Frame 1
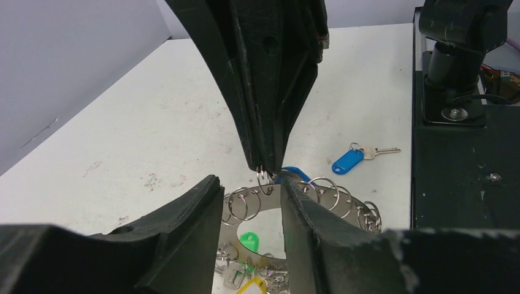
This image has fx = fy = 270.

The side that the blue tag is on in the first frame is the right.
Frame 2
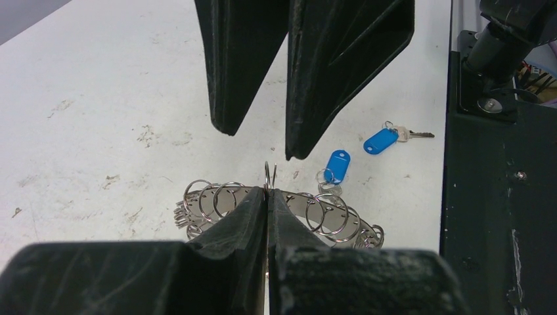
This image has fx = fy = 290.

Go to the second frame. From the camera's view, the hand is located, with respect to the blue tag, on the left.
